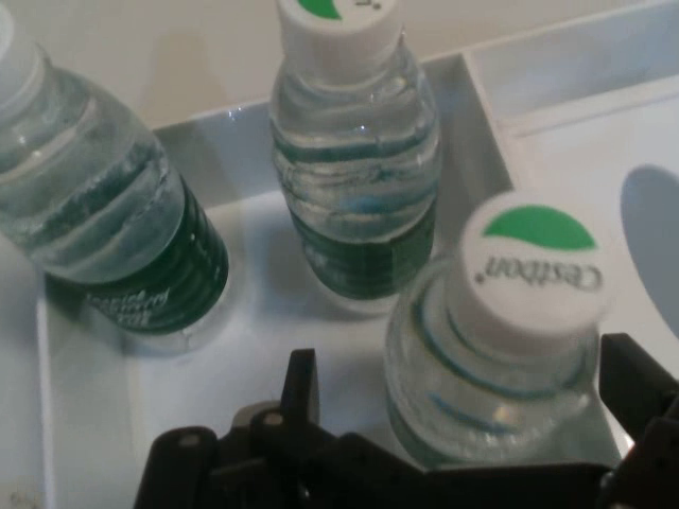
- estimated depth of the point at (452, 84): 0.304 m
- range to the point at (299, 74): 0.177 m
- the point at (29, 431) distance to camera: 0.310 m
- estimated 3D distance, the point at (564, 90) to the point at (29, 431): 0.315 m
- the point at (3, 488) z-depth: 0.300 m
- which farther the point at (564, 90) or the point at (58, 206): The point at (564, 90)
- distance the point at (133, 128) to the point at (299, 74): 0.067 m
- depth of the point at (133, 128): 0.211 m
